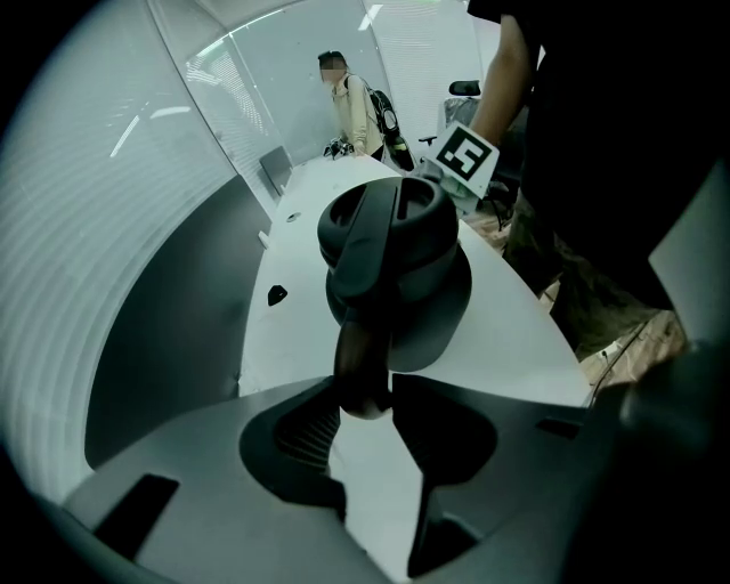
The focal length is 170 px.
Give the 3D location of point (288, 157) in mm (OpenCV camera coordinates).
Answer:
(-671, -1176, 1209)

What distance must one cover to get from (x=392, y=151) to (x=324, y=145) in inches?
27.15

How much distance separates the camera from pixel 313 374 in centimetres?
26.9

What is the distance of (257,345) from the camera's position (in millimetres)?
333

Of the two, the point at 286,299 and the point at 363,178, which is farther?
the point at 363,178

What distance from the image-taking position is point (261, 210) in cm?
60.9

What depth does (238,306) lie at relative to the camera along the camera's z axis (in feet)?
1.213

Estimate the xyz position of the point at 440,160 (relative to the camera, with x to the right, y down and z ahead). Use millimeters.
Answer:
(95, -166, 175)

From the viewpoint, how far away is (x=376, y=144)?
1207mm

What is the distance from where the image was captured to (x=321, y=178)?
886 millimetres

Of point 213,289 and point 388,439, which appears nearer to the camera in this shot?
point 388,439

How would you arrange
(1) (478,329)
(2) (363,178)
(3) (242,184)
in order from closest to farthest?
1. (1) (478,329)
2. (3) (242,184)
3. (2) (363,178)

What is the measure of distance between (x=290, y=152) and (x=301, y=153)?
10.9cm

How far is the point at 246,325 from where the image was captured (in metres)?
0.374

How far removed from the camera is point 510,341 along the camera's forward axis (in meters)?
0.216

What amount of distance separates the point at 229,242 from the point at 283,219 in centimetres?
33.6

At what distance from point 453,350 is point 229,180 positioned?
2.530 ft
